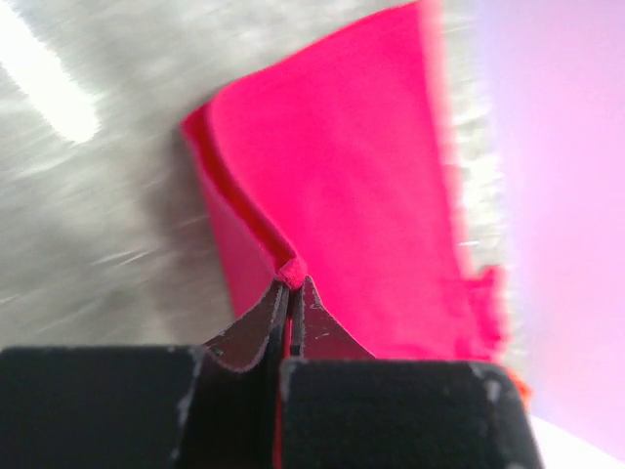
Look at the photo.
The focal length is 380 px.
> Identify whichever of the surface at (384, 257) and the surface at (276, 94) lies farther from the camera.
surface at (384, 257)
> Identify whichever of the surface at (356, 14) and the surface at (507, 142) lies farther from the camera.
surface at (507, 142)
> Identify whichever of the surface at (419, 83) and the surface at (492, 248) lies farther from the camera.
surface at (492, 248)
> Range to the surface at (389, 302)? (in inches) Number only.
16.6
> Please estimate how far the surface at (384, 257) lies from the surface at (389, 302). (in inches) Number only.
2.2
> What is the distance between the surface at (356, 14) and the surface at (419, 83), measured point to point? (in inches) Number only.
3.8
